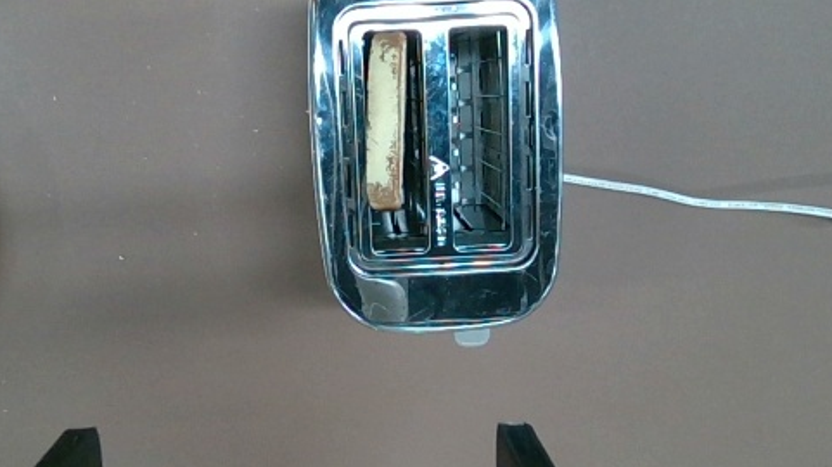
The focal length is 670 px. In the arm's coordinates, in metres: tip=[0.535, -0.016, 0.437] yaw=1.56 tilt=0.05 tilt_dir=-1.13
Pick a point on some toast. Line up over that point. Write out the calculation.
Toast: pixel (388, 123)
Going straight down, the gripper lands at: (342, 233)
Gap right in the image ≈ 0.028 m
Gap up in the image ≈ 0.069 m
Image right, in the arm's axes = (cos(yaw), sin(yaw)) = (cos(1.56), sin(1.56)) = (0.011, 1.000)
Image up, in the arm's axes = (-sin(yaw), cos(yaw)) = (-1.000, 0.011)
Move = gap right × image right + gap up × image up = 0.028 × (0.011, 1.000) + 0.069 × (-1.000, 0.011) = (-0.069, 0.029) m
New position = tip + move = (0.535, -0.016) + (-0.069, 0.029) = (0.466, 0.013) m
Length of the move = √((-0.069)² + 0.029²) = 0.075 m
Lined up already (within 0.02 m)? 0.075 ≥ 0.02, so no
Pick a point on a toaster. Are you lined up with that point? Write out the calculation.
Toaster: pixel (436, 279)
Going straight down, the gripper lands at: (342, 233)
Gap right in the image ≈ 0.059 m
Gap up in the image ≈ -0.029 m
Image right, in the arm's axes = (cos(yaw), sin(yaw)) = (cos(1.56), sin(1.56)) = (0.011, 1.000)
Image up, in the arm's axes = (-sin(yaw), cos(yaw)) = (-1.000, 0.011)
Move = gap right × image right + gap up × image up = 0.059 × (0.011, 1.000) + (-0.029) × (-1.000, 0.011) = (0.030, 0.059) m
New position = tip + move = (0.535, -0.016) + (0.030, 0.059) = (0.565, 0.043) m
Length of the move = √(0.030² + 0.059²) = 0.066 m
Lined up (within 0.02 m)? 0.066 ≥ 0.02, so no
